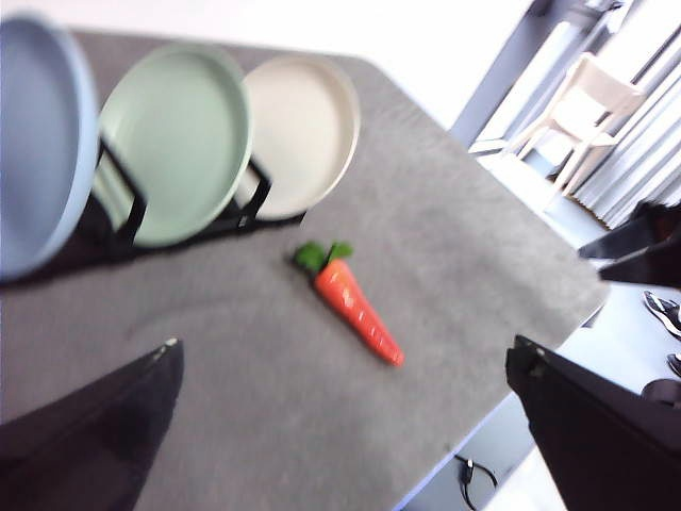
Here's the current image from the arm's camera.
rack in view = Yes
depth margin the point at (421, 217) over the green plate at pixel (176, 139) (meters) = 0.292
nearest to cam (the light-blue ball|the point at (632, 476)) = Not in frame
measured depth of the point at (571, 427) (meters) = 0.104
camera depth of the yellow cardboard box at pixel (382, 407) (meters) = Not in frame
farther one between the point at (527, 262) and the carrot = point at (527, 262)
